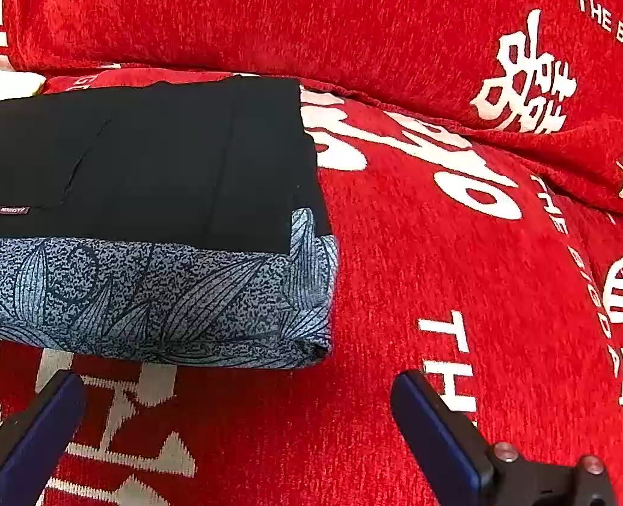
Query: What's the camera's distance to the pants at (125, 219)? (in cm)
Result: 16.0 cm
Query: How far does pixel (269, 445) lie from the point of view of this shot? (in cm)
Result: 17.1 cm
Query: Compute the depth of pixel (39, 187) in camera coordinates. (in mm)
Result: 160 mm
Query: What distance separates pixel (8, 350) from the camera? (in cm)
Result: 15.1 cm
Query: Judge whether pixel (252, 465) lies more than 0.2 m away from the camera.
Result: no
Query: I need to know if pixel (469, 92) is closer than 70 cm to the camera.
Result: yes
